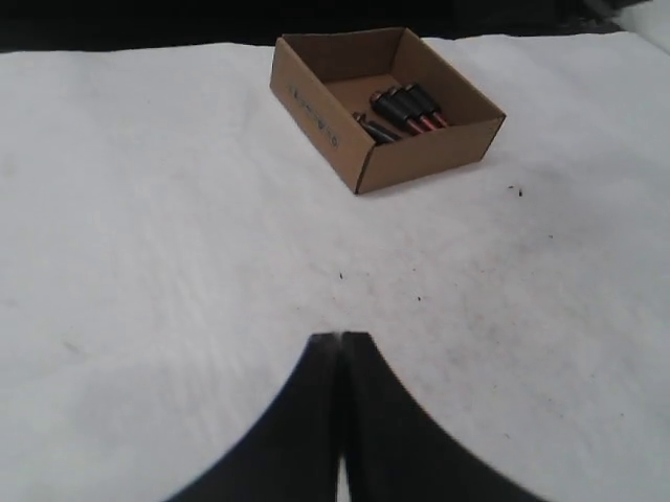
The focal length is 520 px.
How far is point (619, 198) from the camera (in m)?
0.480
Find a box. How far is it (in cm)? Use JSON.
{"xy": [308, 91], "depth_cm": 41.6}
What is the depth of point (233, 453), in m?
0.072
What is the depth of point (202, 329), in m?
0.295
